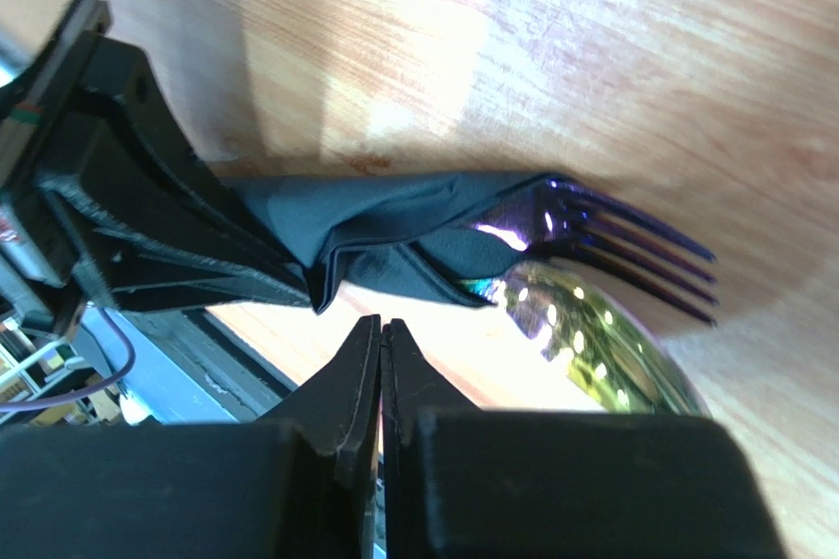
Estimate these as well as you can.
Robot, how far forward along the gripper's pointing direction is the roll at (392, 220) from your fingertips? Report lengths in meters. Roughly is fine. 0.03
